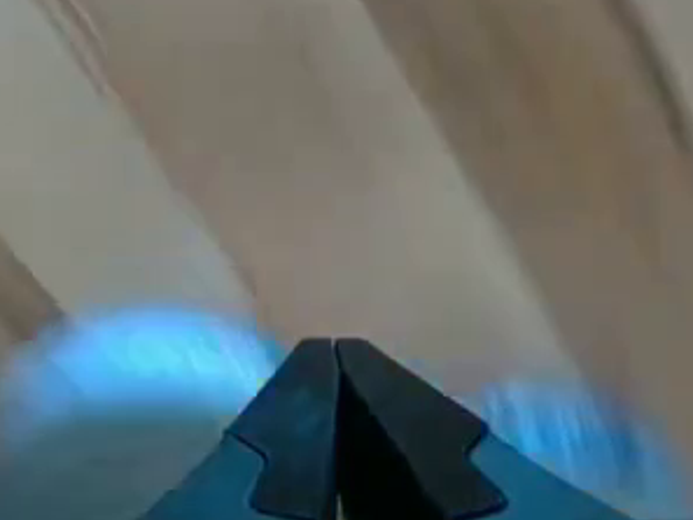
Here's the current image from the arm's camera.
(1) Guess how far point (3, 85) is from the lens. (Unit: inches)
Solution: Estimated at 6 in.
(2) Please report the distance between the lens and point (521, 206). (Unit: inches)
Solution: Somewhere near 6 in.
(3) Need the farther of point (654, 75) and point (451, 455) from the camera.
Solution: My answer is point (654, 75).
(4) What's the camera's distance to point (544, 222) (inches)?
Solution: 6 in, roughly.
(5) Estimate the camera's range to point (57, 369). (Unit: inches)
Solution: I'd say 7 in.
